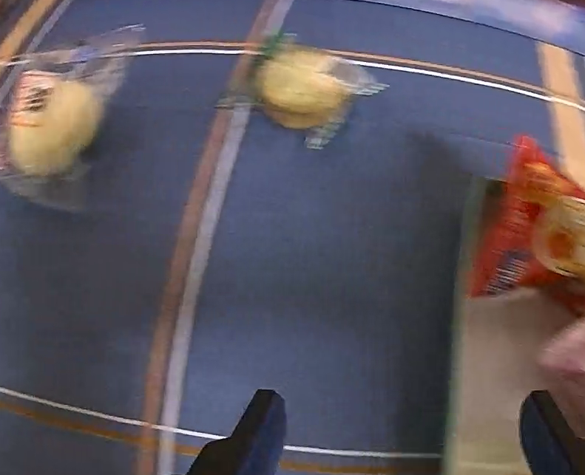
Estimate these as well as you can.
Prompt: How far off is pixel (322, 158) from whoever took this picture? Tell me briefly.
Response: Pixel (322, 158) appears at a camera distance of 23.9 cm.

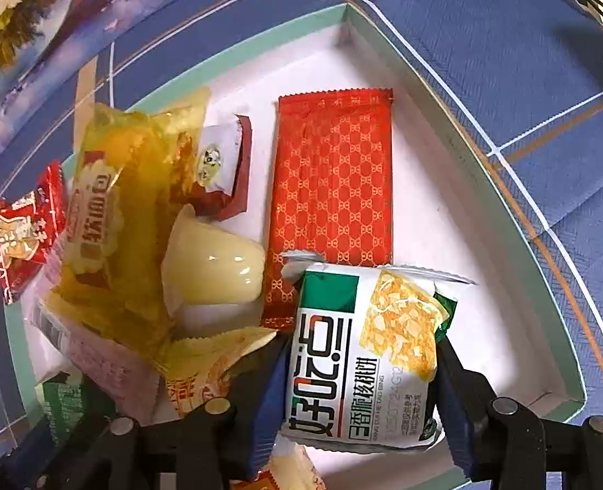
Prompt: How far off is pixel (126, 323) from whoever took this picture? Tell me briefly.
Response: Pixel (126, 323) appears at a camera distance of 12.8 cm.

